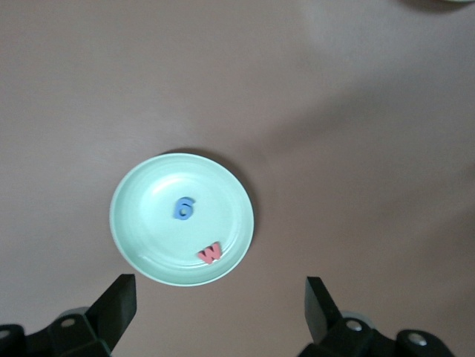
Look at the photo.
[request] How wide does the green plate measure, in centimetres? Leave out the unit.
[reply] 20
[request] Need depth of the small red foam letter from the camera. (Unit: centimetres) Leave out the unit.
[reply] 43
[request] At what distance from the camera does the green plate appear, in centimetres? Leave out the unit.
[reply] 41
